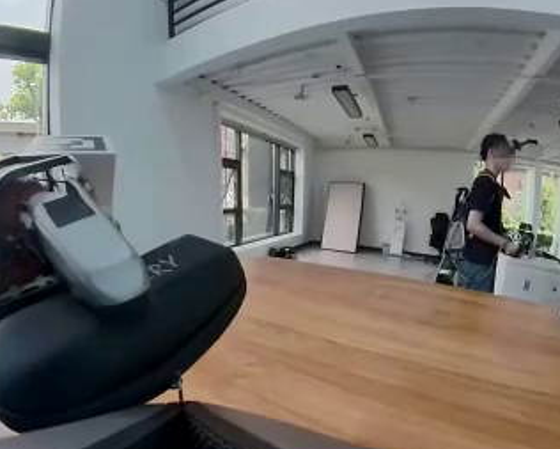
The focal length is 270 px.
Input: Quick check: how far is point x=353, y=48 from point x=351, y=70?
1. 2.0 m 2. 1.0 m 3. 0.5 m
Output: 3.
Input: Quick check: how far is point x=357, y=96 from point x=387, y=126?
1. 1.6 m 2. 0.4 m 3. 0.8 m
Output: 1.
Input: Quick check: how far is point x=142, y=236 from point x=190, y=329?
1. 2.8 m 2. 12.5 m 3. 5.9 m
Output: 1.
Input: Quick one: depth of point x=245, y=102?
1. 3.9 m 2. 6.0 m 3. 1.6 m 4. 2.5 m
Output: 1.
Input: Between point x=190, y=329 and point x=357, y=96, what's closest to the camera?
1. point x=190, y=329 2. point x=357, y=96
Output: 1.
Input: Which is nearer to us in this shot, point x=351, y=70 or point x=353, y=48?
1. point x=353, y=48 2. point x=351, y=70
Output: 1.
